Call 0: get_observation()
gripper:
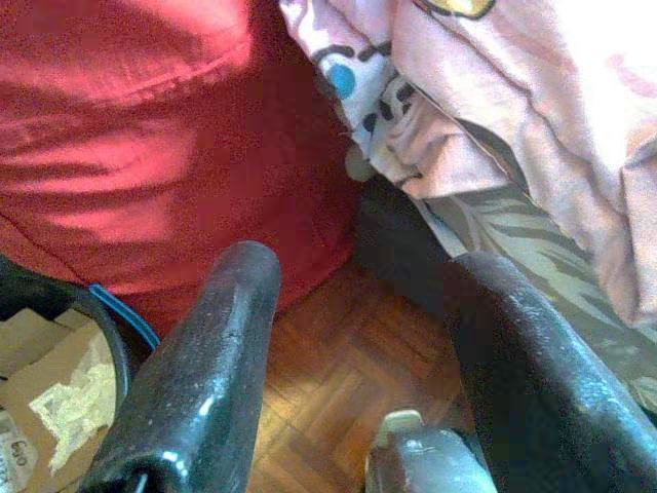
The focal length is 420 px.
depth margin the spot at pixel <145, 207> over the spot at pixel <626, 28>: 11.1 centimeters
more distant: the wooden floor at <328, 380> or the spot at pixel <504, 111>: the wooden floor at <328, 380>
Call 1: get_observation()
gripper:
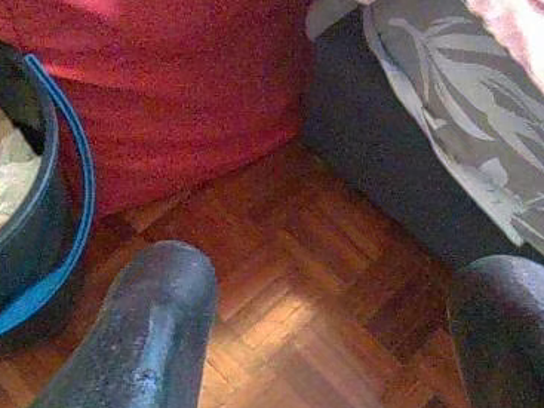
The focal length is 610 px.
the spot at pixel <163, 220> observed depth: 84.6 centimeters
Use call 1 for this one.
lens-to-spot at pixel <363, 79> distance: 69.3 centimeters
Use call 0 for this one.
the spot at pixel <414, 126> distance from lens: 34.6 centimeters
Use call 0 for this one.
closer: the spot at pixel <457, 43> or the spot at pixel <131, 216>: the spot at pixel <457, 43>
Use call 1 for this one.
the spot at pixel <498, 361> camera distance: 8.4 centimeters
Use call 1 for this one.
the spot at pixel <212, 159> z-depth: 83.6 centimeters
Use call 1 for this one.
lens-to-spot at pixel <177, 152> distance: 78.7 centimeters
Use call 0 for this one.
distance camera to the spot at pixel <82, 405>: 48.7 centimeters
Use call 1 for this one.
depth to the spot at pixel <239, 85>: 78.9 centimeters
